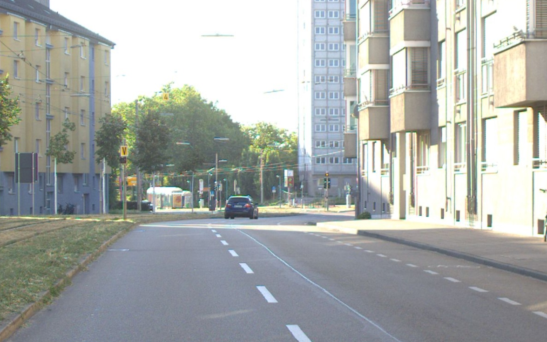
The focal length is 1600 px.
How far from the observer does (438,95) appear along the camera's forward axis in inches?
2081

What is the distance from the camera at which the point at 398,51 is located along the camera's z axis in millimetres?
63214

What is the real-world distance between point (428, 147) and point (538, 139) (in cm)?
1800

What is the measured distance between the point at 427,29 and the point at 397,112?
34.6 ft

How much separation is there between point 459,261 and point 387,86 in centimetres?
3447

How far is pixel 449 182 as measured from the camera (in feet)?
170

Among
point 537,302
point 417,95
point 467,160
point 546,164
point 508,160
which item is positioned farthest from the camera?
point 417,95

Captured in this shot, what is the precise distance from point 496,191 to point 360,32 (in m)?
35.5

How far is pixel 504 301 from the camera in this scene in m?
19.7

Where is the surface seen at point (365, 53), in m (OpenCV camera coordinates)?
(4.49, -5.70, 78.57)

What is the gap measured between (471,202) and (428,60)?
6.93 metres

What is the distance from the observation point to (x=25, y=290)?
18.8 metres

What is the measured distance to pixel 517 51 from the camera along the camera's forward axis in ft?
119

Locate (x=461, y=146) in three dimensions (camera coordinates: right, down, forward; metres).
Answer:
(5.76, -0.75, 49.23)

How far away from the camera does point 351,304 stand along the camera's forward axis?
19.1 m

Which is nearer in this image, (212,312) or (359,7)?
(212,312)

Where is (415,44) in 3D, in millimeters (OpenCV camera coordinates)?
(4686, -4119, 52809)

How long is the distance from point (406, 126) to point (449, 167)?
14.3ft

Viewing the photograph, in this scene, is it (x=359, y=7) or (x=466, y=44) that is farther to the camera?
(x=359, y=7)

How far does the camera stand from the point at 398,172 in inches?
2608

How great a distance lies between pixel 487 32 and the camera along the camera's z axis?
4463 centimetres

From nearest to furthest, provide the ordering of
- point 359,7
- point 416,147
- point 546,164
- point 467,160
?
point 546,164 < point 467,160 < point 416,147 < point 359,7

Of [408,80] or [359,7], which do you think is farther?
[359,7]
